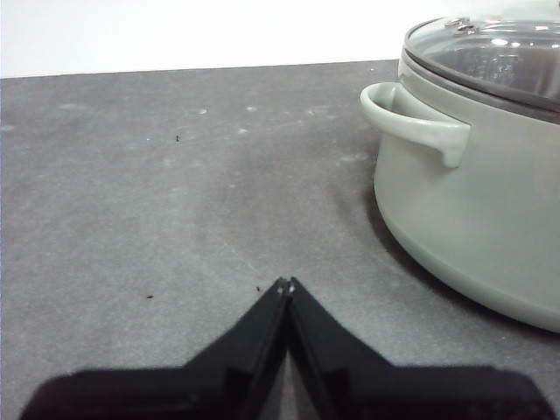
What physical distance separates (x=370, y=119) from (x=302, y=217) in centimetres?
14.0

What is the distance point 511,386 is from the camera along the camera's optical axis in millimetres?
54

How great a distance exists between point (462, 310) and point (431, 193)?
3.20 inches

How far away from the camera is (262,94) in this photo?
23.37 inches

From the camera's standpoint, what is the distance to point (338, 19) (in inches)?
27.77

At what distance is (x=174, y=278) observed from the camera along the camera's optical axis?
281mm

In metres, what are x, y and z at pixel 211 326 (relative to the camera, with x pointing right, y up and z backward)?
(-0.047, -0.072, -0.247)

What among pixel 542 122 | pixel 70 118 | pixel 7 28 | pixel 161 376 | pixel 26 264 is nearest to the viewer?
pixel 161 376

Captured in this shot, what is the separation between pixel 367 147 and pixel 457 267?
23.6cm

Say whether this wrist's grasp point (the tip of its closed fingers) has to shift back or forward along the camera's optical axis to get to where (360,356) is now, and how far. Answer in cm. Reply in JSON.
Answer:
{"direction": "back", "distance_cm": 5.1}

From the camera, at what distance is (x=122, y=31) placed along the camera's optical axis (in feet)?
2.17

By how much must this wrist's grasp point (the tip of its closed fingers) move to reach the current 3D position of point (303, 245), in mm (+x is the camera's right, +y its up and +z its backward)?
(13, -1, -178)

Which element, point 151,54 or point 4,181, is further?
point 151,54

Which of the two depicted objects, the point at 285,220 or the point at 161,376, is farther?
the point at 285,220

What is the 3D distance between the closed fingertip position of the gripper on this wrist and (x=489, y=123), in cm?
13.5

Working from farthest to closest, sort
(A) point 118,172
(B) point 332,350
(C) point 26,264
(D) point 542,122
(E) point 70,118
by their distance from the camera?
(E) point 70,118 > (A) point 118,172 > (C) point 26,264 > (D) point 542,122 > (B) point 332,350

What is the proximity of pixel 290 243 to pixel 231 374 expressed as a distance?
25.3 centimetres

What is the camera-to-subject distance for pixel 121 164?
41.6 cm

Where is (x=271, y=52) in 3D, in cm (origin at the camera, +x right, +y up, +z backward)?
(-2.7, 28.6, -71.9)

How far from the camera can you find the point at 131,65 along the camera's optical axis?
0.69m

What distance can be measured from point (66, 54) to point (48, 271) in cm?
52.6

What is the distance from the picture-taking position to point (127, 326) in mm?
247

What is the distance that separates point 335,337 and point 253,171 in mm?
326

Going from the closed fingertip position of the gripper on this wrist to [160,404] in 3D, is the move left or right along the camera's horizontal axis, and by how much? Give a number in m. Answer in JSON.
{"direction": "left", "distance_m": 0.016}

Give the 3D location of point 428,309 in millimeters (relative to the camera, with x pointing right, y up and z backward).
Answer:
(91, -64, -257)

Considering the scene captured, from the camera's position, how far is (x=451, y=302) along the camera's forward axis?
262mm
